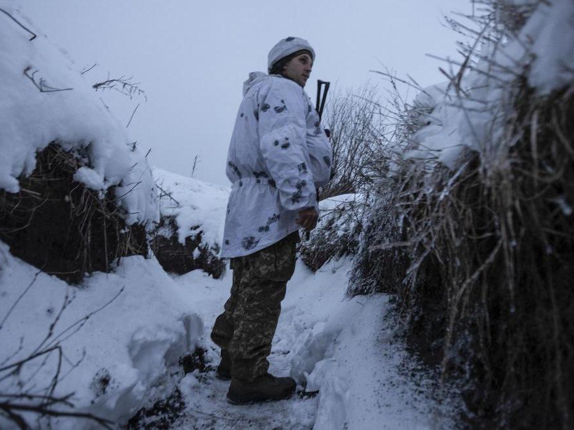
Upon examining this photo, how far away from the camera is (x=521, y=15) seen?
1.08 metres

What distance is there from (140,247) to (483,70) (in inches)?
73.8

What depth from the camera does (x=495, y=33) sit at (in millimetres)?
1175

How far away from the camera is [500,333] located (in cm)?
111

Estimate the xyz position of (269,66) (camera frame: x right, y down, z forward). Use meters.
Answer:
(-0.10, -0.87, 2.21)

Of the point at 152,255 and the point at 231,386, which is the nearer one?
the point at 231,386

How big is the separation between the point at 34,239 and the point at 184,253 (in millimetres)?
2945

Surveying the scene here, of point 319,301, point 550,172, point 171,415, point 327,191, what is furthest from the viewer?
point 327,191

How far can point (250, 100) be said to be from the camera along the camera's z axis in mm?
2054

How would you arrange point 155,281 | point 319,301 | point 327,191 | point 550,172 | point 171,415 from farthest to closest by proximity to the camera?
1. point 327,191
2. point 319,301
3. point 155,281
4. point 171,415
5. point 550,172

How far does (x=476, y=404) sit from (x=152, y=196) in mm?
1913

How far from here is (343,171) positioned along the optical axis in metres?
5.68

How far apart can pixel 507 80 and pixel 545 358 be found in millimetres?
755

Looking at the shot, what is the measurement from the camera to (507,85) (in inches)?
40.1

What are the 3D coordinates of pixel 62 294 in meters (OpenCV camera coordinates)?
(-0.94, 0.33, 1.58)

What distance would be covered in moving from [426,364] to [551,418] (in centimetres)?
51

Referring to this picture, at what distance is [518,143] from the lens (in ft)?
3.28

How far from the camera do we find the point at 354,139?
5.81 m

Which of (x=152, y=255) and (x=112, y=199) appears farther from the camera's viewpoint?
(x=152, y=255)

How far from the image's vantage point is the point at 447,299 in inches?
52.0

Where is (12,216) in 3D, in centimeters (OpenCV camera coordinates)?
(-106, 1, 147)

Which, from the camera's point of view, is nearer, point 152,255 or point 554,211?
point 554,211

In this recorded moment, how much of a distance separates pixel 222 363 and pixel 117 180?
1.15 metres
